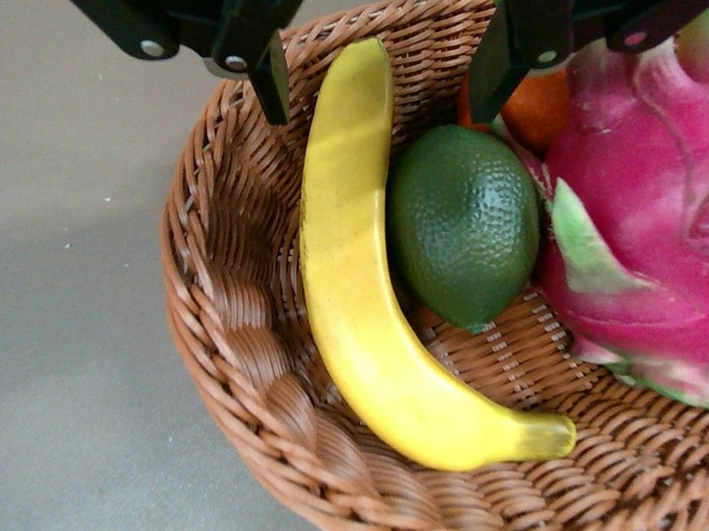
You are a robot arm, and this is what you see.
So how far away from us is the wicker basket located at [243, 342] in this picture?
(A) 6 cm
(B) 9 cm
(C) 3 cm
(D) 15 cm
(D) 15 cm
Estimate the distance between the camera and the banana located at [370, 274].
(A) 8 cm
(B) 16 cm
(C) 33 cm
(B) 16 cm
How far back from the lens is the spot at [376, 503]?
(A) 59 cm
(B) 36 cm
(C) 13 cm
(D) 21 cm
(C) 13 cm
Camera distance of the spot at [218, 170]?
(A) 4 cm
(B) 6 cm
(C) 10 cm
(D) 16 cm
(D) 16 cm
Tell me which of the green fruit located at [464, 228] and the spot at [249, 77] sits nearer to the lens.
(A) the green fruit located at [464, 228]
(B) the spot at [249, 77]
(B) the spot at [249, 77]
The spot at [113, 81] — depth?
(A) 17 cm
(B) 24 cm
(B) 24 cm
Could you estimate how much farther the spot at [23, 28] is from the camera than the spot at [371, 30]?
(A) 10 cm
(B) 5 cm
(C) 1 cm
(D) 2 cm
(B) 5 cm
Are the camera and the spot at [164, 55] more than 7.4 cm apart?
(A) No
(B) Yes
(B) Yes
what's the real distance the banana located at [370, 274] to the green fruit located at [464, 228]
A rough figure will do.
4 cm
